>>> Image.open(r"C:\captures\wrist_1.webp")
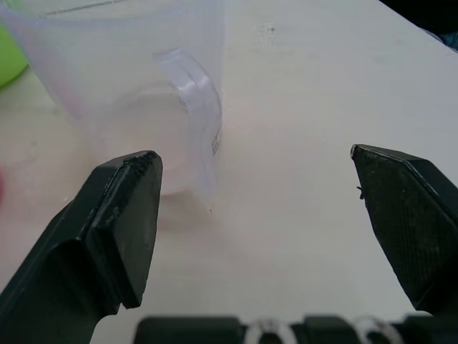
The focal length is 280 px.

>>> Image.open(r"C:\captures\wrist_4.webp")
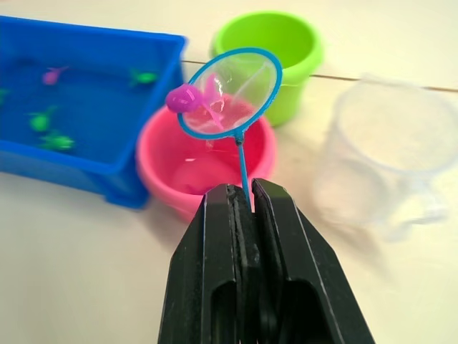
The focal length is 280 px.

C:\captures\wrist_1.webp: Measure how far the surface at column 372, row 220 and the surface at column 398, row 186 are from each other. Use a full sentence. The actual distance between the surface at column 372, row 220 and the surface at column 398, row 186 is close to 18 millimetres.
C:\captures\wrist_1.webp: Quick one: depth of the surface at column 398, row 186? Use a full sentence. Looking through the camera, the surface at column 398, row 186 is about 72 millimetres away.
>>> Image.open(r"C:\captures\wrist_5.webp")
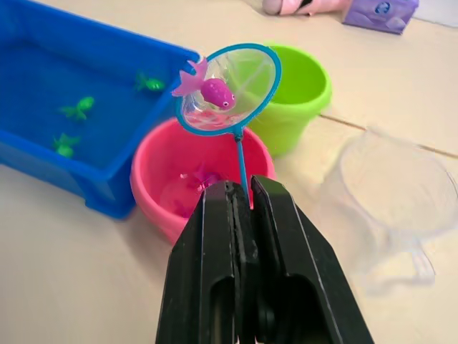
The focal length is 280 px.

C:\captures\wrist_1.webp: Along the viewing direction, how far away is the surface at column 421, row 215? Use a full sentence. The picture puts the surface at column 421, row 215 at a depth of 64 millimetres.
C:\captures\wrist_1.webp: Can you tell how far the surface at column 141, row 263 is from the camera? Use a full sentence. The range from the camera to the surface at column 141, row 263 is 71 millimetres.
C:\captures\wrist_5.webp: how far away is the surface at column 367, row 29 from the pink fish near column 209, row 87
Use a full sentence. A string stretched from the pink fish near column 209, row 87 to the surface at column 367, row 29 would measure 540 millimetres.
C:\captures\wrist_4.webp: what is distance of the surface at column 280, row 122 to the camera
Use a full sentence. The surface at column 280, row 122 sits 335 millimetres from the camera.
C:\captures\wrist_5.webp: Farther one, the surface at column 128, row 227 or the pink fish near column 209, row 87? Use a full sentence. Comparing the surface at column 128, row 227 with the pink fish near column 209, row 87, the object at greater depth is the surface at column 128, row 227.
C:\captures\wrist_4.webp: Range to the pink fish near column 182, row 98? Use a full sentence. The distance from the camera to the pink fish near column 182, row 98 comes out to 196 millimetres.
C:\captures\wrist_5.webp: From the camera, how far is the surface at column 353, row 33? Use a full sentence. From where the picture was taken, the surface at column 353, row 33 is about 552 millimetres away.
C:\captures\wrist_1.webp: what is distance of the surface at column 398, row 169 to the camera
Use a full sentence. The distance from the camera to the surface at column 398, row 169 is 73 millimetres.
